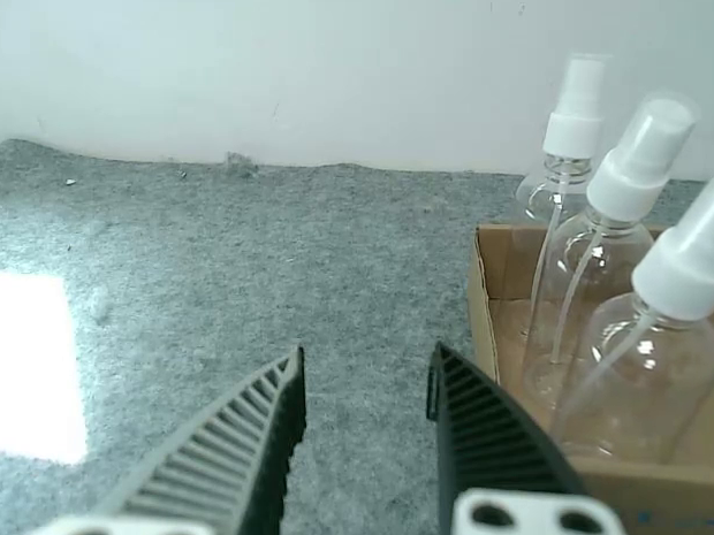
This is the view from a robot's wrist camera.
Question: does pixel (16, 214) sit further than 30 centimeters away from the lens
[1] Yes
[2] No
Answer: [1]

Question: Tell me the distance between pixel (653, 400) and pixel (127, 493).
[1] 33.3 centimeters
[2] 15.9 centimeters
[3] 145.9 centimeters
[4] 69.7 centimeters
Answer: [2]

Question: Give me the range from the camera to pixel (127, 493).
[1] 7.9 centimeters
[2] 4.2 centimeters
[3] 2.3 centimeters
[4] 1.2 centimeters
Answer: [1]

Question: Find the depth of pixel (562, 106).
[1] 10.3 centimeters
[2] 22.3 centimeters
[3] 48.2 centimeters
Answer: [2]

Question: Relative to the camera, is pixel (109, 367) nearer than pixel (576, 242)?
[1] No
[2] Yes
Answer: [1]

